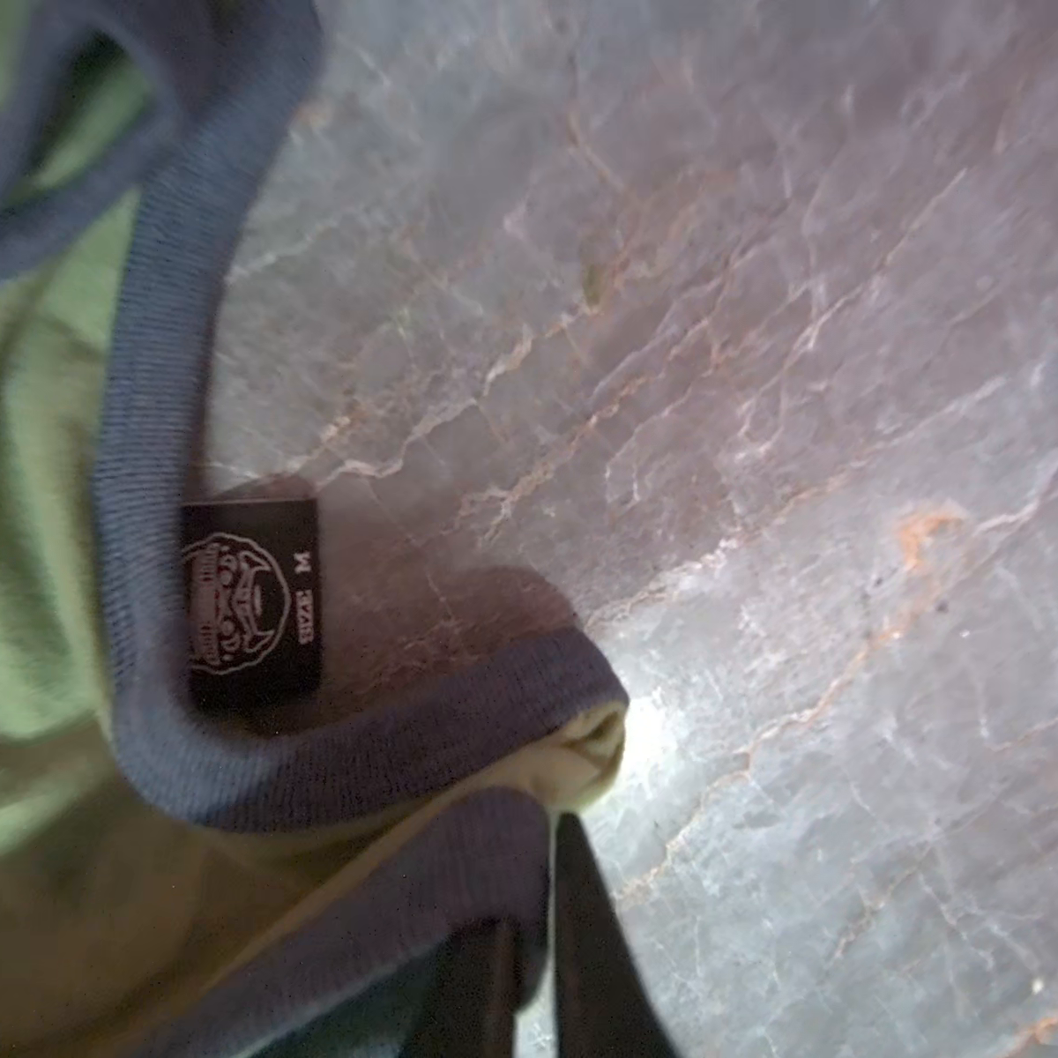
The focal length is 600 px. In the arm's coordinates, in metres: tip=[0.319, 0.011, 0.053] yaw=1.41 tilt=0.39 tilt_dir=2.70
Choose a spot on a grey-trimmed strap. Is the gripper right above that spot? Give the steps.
Grey-trimmed strap: at (496, 860)
Spot straight below the gripper: (520, 855)
Gap right in the image ≈ -0.004 m
Gap up in the image ≈ 0.006 m
Image right, in the arm's axes = (cos(yaw), sin(yaw)) = (cos(1.41), sin(1.41)) = (0.160, 0.987)
Image up, in the arm's axes = (-sin(yaw), cos(yaw)) = (-0.987, 0.160)
Move = gap right * image right + gap up * image up = -0.004 * (0.160, 0.987) + 0.006 * (-0.987, 0.160) = (-0.007, -0.003) m
Target = tip + move = (0.319, 0.011) + (-0.007, -0.003) = (0.312, 0.008) m
Length of the move = sqrt((-0.007)^2 + (-0.003)^2) = 0.008 m
Lined up (within 0.02 m)? 0.008 < 0.02, so yes
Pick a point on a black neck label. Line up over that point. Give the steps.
Black neck label: at (252, 605)
Spot straight below the gripper: (520, 855)
Gap right in the image ≈ -0.051 m
Gap up in the image ≈ 0.030 m
Image right, in the arm's axes = (cos(yaw), sin(yaw)) = (cos(1.41), sin(1.41)) = (0.160, 0.987)
Image up, in the arm's axes = (-sin(yaw), cos(yaw)) = (-0.987, 0.160)
Move = gap right * image right + gap up * image up = -0.051 * (0.160, 0.987) + 0.030 * (-0.987, 0.160) = (-0.038, -0.046) m
Target = tip + move = (0.319, 0.011) + (-0.038, -0.046) = (0.281, -0.035) m
Length of the move = sqrt((-0.038)^2 + (-0.046)^2) = 0.060 m
Lined up before the move (within 0.02 m)? 0.060 >= 0.02, so no
